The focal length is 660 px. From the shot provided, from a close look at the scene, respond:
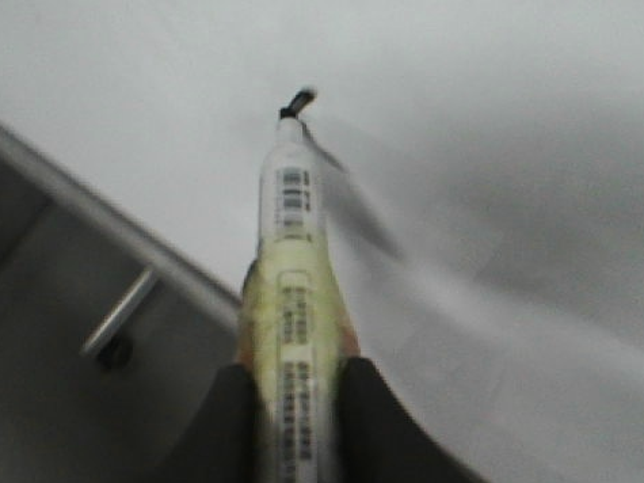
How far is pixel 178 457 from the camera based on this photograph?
8.4 centimetres

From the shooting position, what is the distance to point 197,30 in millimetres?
178

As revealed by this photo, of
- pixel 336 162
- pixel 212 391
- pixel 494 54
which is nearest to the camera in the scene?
pixel 212 391

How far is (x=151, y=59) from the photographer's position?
19.7 centimetres

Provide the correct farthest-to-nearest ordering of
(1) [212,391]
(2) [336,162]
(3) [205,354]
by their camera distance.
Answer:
(3) [205,354] > (2) [336,162] > (1) [212,391]

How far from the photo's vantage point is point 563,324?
15.0 centimetres

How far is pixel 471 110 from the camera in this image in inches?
5.35

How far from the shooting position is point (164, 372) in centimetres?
113.7

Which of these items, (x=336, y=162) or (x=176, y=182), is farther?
(x=176, y=182)

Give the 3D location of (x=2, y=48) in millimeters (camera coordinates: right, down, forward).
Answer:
(-123, -74, 252)

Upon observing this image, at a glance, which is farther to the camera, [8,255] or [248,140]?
[8,255]

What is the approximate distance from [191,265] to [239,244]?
40 mm

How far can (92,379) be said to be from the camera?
116.6 centimetres

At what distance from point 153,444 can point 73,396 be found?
18.0cm

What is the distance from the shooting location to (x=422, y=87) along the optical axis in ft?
0.461

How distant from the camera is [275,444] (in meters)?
0.095

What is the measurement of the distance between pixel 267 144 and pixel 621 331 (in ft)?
0.327

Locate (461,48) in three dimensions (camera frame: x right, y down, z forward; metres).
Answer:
(0.027, -0.037, 0.129)

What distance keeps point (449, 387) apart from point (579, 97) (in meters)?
0.098

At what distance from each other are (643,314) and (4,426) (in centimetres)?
126.1

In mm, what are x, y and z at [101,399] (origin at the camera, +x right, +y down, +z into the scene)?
(-385, 275, 1152)

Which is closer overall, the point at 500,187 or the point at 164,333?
the point at 500,187

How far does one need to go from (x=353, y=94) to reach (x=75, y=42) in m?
0.114
